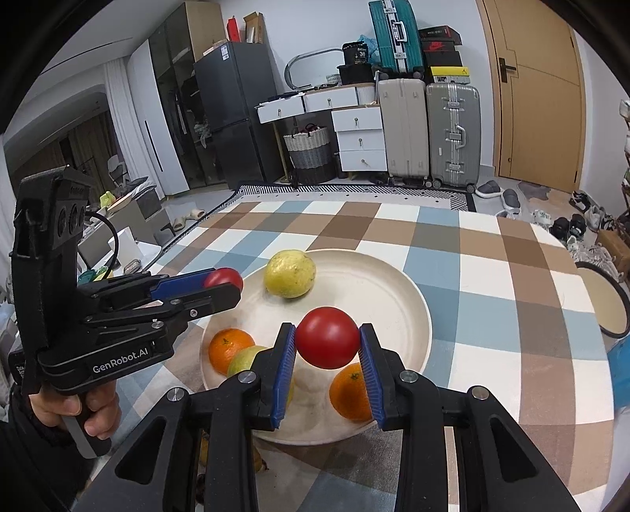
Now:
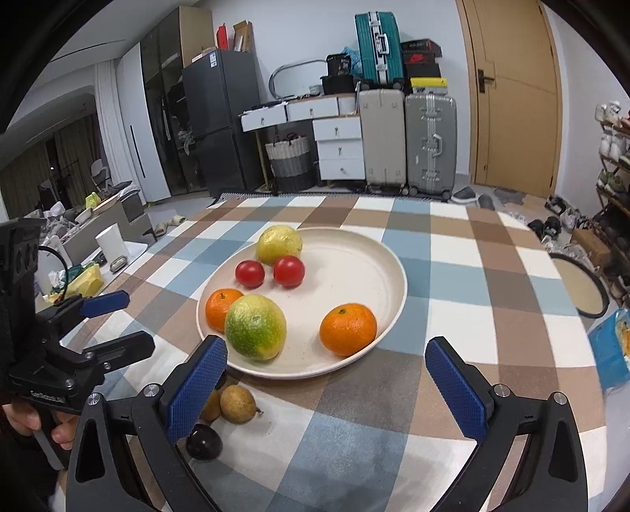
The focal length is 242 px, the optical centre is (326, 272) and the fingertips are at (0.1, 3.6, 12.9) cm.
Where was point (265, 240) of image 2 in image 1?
[272, 269]
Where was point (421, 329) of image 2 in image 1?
[443, 380]
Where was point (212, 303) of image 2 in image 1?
[214, 348]
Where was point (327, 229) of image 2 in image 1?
[343, 251]
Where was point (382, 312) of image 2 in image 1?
[403, 357]
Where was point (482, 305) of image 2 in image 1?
[511, 351]
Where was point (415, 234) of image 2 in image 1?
[442, 253]
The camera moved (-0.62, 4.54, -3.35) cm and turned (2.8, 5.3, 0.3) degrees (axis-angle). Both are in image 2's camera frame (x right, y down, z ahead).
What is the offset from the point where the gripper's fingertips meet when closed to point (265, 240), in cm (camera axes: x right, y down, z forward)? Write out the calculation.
In image 1: (272, 269)
Lens distortion: small
With the camera's turn undone = (272, 269) rotated by (-2.8, -5.3, -0.3) degrees = (248, 281)
Disparity in y = 281 - 240 = 41 px
Pixels from centre = 281 - 272 = 9 px
Depth = (focal length × move down - pixels from centre × move ahead) / disparity = (242 × 4.54 - 9 × (-3.35)) / 41 = (1098.68 - (-30.15)) / 41 = 1128.83 / 41 = 27.5 cm
Right of the camera ≈ -7.2 cm
Down from the camera ≈ -3.8 cm
From the fingertips = (right, down, depth) - fingertips = (-7.2, -3.8, 27.5) - (0.1, 3.6, 12.9) = (-7.3, -7.4, 14.6) cm
Is that point where the fingertips would close? no
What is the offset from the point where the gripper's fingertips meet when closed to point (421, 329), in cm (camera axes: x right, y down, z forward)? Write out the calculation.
In image 1: (443, 380)
Lens distortion: too large to triangulate
Depth ≈ 20.3 cm
Right of the camera ≈ 8.6 cm
Down from the camera ≈ 5.2 cm
From the fingertips = (right, down, depth) - fingertips = (8.6, 5.2, 20.3) - (0.1, 3.6, 12.9) = (8.5, 1.6, 7.4) cm
Is that point where the fingertips would close? no
